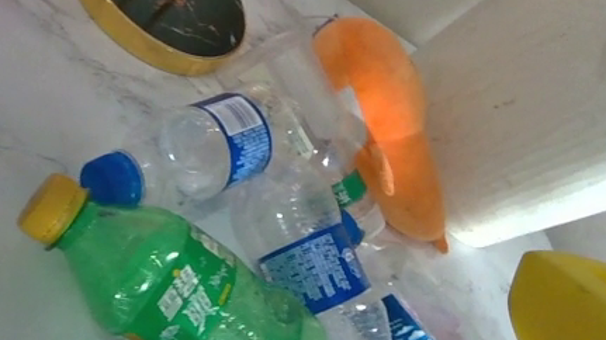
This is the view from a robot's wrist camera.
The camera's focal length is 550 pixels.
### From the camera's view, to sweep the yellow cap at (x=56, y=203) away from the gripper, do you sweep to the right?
No.

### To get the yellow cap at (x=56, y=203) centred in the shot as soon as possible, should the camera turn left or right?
Left.

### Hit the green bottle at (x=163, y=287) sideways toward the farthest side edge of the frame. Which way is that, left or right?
Right.

